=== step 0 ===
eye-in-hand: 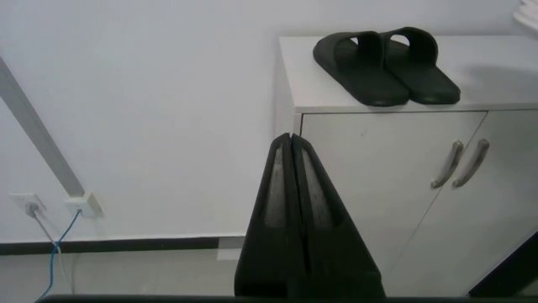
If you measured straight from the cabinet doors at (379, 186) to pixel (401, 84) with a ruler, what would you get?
14.4 centimetres.
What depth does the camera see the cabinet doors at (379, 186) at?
38.4 centimetres.
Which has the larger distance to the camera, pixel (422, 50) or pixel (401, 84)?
Pixel (422, 50).
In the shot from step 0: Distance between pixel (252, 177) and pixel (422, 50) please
45.1 centimetres.
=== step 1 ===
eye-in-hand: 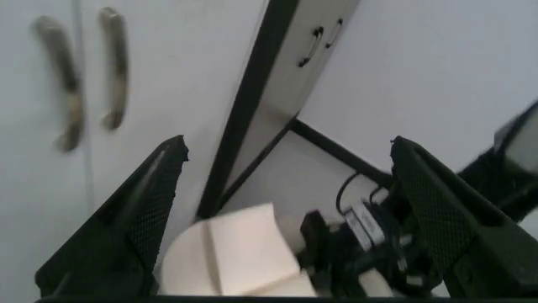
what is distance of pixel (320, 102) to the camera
124.2 centimetres.
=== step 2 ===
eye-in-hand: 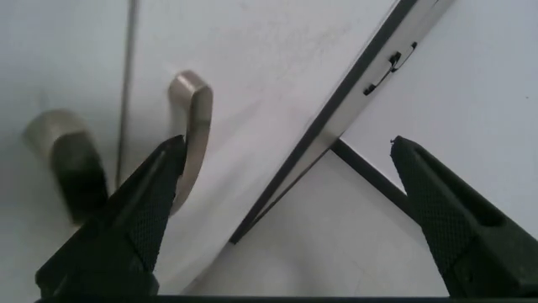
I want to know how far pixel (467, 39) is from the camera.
83.8 centimetres.
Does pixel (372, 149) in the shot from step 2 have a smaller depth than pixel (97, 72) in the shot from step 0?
No.
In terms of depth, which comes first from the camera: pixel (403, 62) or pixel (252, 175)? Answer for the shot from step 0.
Pixel (403, 62).
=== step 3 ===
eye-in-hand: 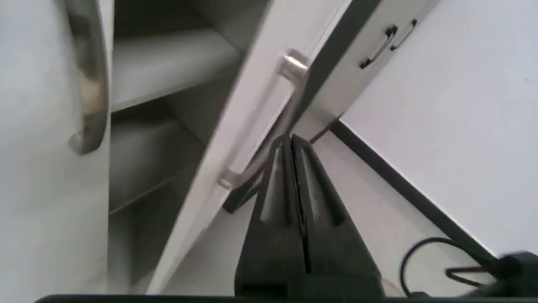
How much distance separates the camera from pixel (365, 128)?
117.2 centimetres.
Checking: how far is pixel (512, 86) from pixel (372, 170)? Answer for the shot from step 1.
58.2 centimetres.
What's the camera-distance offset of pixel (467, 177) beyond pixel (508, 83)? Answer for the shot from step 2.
16.1 centimetres.
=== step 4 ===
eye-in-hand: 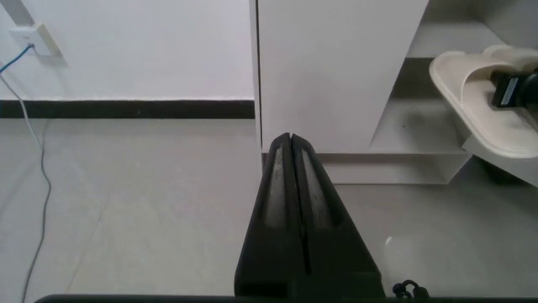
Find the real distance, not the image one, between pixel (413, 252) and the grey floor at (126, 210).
61.3 centimetres.
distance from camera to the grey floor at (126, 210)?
60.6 centimetres.
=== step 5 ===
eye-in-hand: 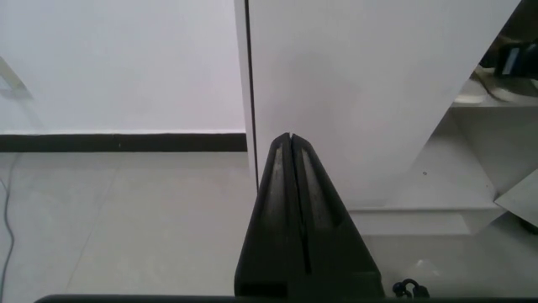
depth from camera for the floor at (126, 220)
57.4 centimetres.
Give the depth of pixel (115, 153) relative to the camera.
66.6 centimetres.
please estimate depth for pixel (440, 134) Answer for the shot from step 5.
54.7 centimetres.
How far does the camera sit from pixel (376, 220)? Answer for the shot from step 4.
59.2 centimetres.
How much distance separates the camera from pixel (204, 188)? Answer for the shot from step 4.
63.8 centimetres.
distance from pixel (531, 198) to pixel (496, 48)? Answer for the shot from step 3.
53.2 centimetres.
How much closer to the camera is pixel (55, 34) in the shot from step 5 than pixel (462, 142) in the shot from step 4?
9.0 centimetres.
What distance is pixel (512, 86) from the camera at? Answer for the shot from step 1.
95.2 centimetres.
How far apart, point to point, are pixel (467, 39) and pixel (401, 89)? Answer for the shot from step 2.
23.7 centimetres.
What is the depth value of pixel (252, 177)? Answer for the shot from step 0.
68.7 centimetres.
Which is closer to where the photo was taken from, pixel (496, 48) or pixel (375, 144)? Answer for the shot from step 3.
Pixel (496, 48).
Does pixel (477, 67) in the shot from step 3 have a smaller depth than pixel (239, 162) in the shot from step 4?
No.
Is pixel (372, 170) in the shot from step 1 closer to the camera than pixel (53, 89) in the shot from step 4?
No.
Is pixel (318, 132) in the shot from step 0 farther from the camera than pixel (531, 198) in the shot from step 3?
No.
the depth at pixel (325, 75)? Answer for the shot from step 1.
117.4 centimetres.
